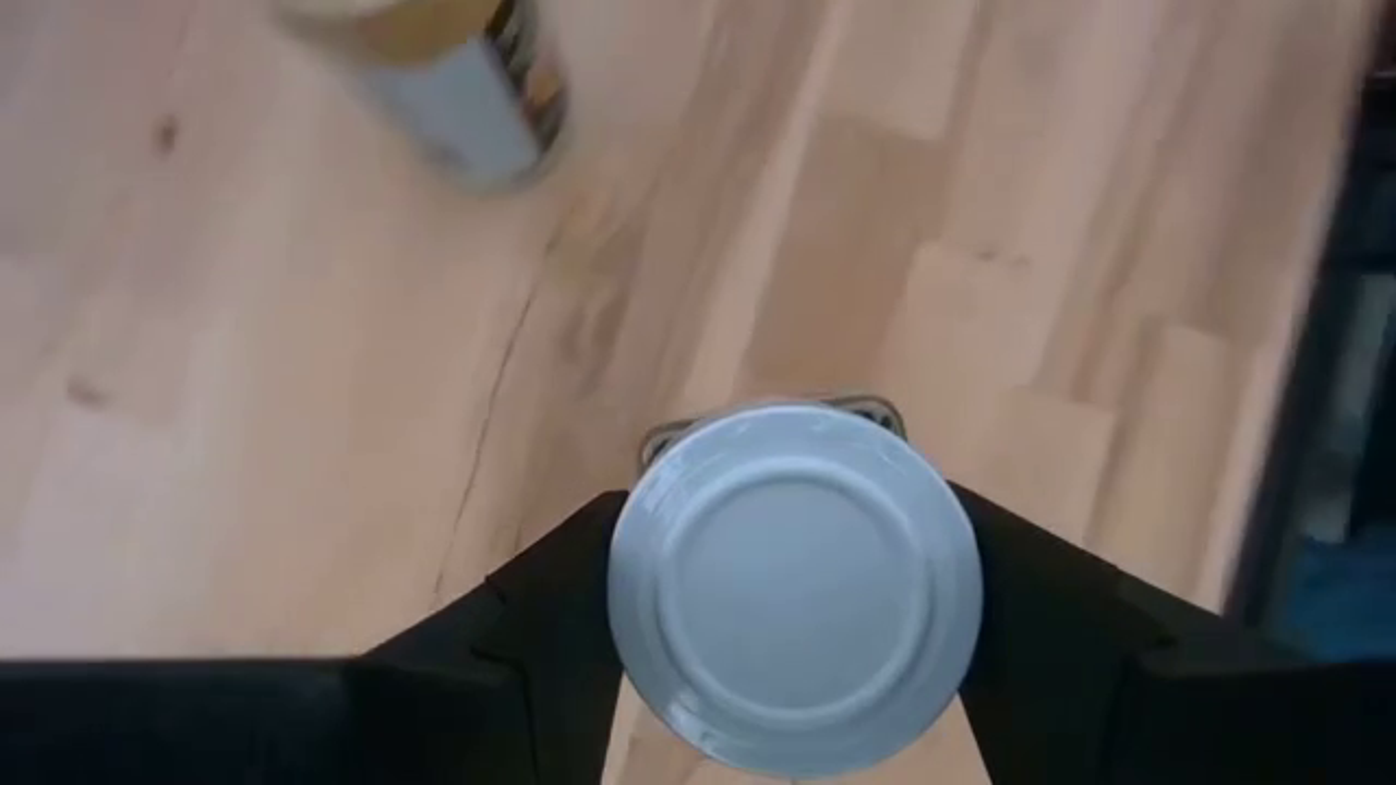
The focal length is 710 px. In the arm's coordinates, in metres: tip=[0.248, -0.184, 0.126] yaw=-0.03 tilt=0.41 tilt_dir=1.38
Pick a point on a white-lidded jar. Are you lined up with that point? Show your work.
White-lidded jar: at (792, 587)
Spot straight below the gripper: (769, 521)
Error right in the picture ≈ -0.001 m
Error up in the picture ≈ -0.004 m
Picture right, in the arm's axes = (cos(yaw), sin(yaw)) = (cos(-0.03), sin(-0.03)) = (1.000, -0.030)
Picture up, in the arm's axes = (-sin(yaw), cos(yaw)) = (0.030, 1.000)
Move = error right × picture right + error up × picture up = -0.001 × (1.000, -0.030) + (-0.004) × (0.030, 1.000) = (-0.001, -0.004) m
Goal = tip + move = (0.248, -0.184) + (-0.001, -0.004) = (0.247, -0.188) m
Distance to move = √((-0.001)² + (-0.004)²) = 0.004 m
Lined up (within 0.02 m)? 0.004 < 0.02, so yes
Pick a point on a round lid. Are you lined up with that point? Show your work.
Round lid: at (657, 589)
Spot straight below the gripper: (769, 521)
Error right in the picture ≈ -0.017 m
Error up in the picture ≈ -0.005 m
Picture right, in the arm's axes = (cos(yaw), sin(yaw)) = (cos(-0.03), sin(-0.03)) = (1.000, -0.030)
Picture up, in the arm's axes = (-sin(yaw), cos(yaw)) = (0.030, 1.000)
Move = error right × picture right + error up × picture up = -0.017 × (1.000, -0.030) + (-0.005) × (0.030, 1.000) = (-0.017, -0.004) m
Goal = tip + move = (0.248, -0.184) + (-0.017, -0.004) = (0.231, -0.188) m
Distance to move = √((-0.017)² + (-0.004)²) = 0.017 m
Lined up (within 0.02 m)? 0.017 < 0.02, so yes
